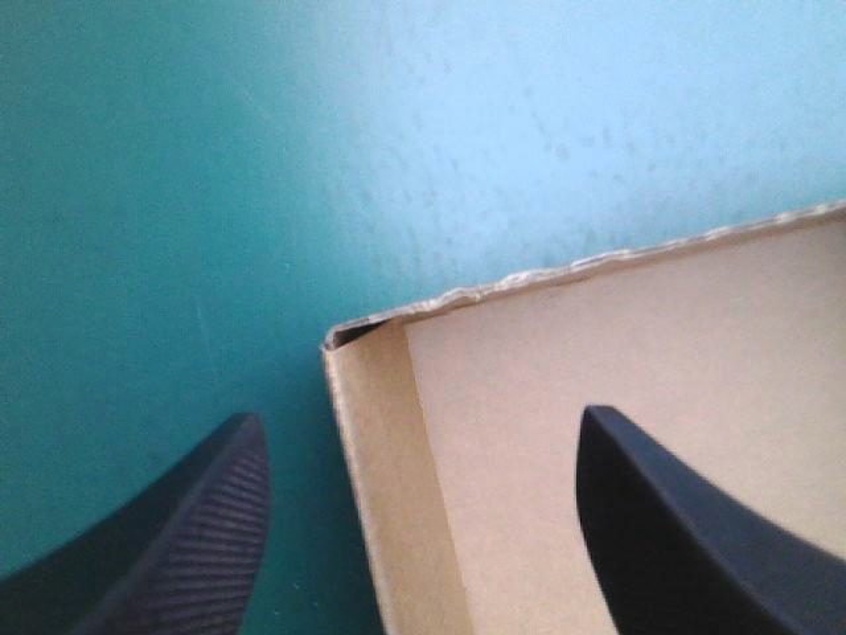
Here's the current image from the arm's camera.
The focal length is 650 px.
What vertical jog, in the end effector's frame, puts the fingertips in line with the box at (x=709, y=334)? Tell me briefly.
Shift 0.046 m down.
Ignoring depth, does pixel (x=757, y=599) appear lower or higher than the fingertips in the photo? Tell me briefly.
Pixel (x=757, y=599) is lower in the photo.
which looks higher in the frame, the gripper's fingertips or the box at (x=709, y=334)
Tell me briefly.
The box at (x=709, y=334) is higher in the frame.
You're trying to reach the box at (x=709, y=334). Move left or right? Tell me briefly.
From what I can see, right.
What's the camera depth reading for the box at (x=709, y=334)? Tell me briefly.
Depth: 0.277 m.
